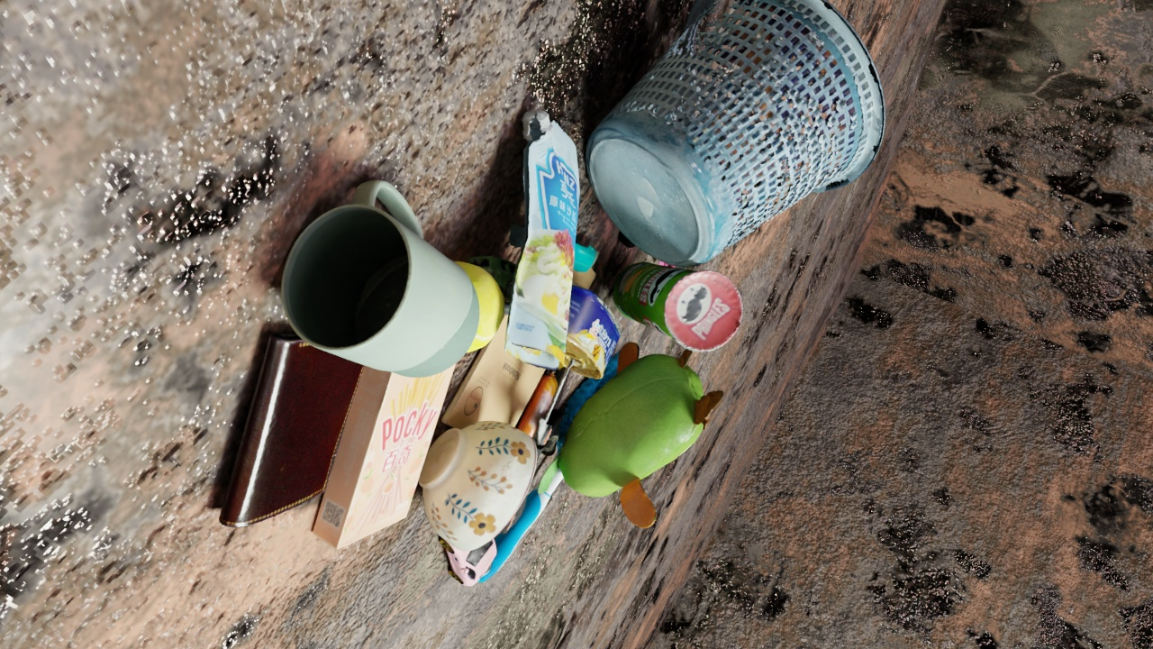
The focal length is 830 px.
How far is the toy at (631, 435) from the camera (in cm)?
84.9
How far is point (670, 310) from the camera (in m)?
0.79
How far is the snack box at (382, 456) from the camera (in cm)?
61.7
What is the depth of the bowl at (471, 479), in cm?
69.8
